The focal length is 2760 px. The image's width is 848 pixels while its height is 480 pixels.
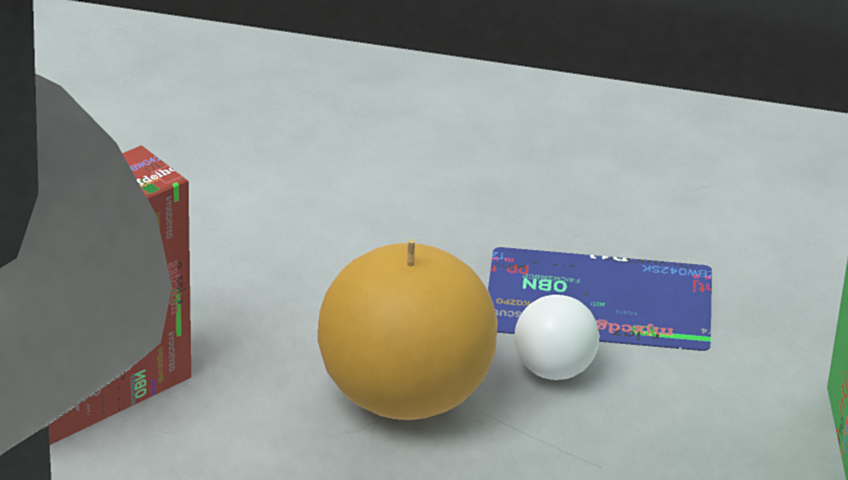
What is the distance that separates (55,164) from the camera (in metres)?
0.71

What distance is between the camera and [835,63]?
0.65 meters

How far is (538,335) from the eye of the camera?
1.00m

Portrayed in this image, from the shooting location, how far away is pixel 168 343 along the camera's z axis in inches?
39.12

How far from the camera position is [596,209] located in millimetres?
1109

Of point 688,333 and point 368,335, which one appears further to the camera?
point 688,333

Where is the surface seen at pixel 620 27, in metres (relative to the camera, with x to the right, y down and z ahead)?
(0.045, -0.049, 0.638)

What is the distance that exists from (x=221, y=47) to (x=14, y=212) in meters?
0.52

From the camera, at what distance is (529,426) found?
1.00m

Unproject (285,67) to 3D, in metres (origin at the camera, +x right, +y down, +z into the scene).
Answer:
(-0.060, -0.074, 1.186)

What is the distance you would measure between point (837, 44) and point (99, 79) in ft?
1.91

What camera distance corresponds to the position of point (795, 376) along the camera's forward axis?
102.7 cm

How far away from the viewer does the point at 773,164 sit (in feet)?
3.74

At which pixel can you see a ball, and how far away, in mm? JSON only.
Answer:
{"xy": [556, 337], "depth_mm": 1000}

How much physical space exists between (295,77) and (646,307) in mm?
210

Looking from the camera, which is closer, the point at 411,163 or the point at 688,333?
the point at 688,333

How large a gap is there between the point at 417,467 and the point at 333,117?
225 millimetres

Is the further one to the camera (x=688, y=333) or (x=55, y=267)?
(x=688, y=333)
